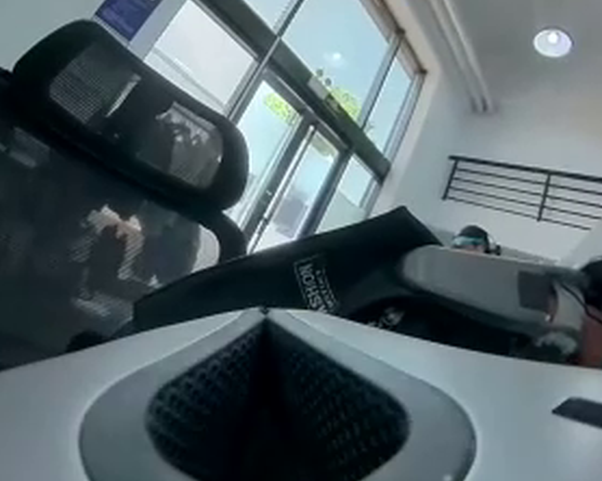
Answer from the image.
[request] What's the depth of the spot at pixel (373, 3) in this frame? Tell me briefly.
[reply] Roughly 3.46 m.
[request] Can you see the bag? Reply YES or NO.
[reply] YES
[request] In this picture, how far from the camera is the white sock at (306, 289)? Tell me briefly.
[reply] This photo doesn't show any white sock.
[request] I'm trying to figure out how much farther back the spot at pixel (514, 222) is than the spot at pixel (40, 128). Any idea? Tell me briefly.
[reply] Around 3.84 m deeper.
